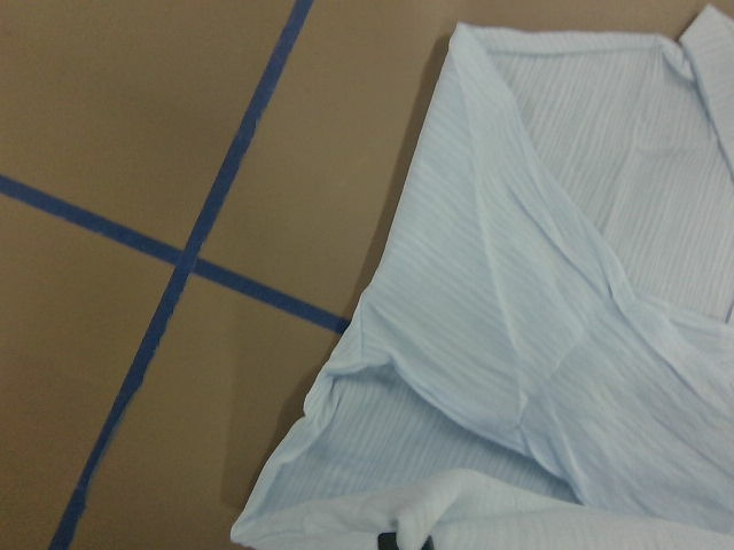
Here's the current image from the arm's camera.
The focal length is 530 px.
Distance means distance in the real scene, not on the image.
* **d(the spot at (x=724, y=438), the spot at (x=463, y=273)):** 22 cm.
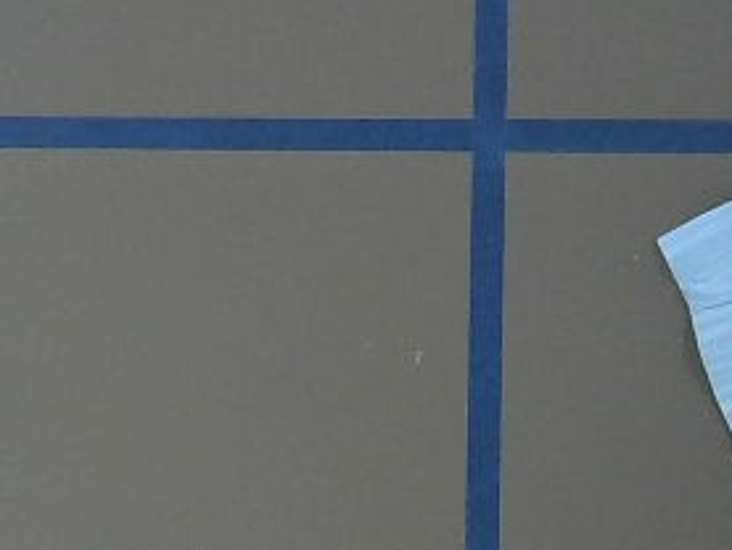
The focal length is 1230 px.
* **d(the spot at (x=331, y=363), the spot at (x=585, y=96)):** 11 cm.
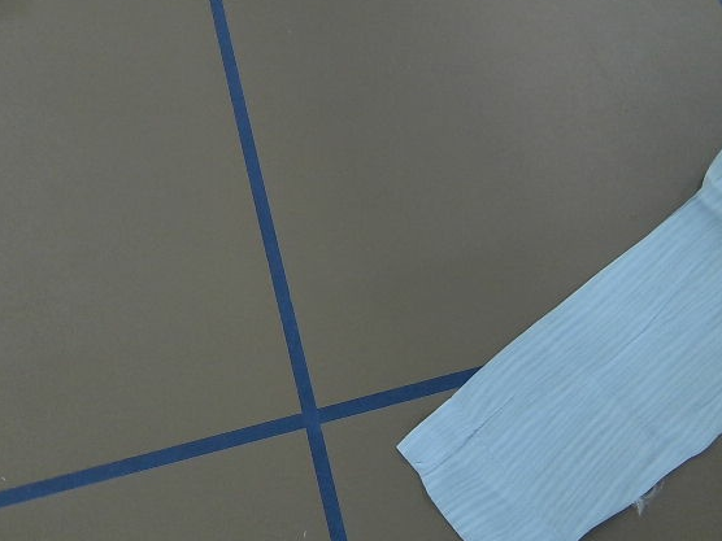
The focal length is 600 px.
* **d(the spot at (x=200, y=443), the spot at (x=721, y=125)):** 44 cm.
